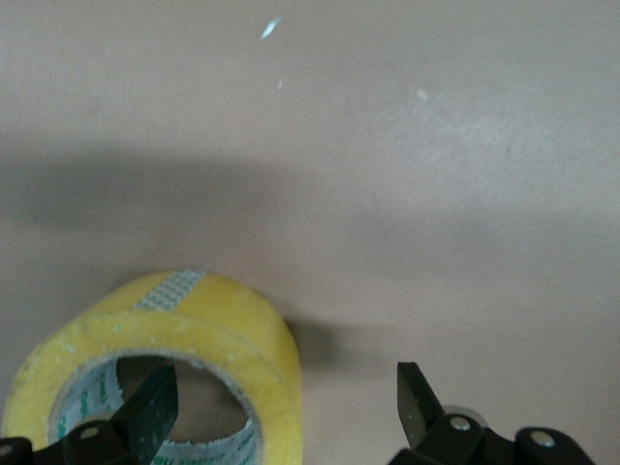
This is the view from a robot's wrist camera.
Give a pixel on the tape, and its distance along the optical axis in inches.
x=194, y=319, 4.9 inches
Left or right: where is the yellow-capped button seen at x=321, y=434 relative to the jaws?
This photo doesn't show any yellow-capped button.
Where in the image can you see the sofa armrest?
This image doesn't seem to have a sofa armrest in it.
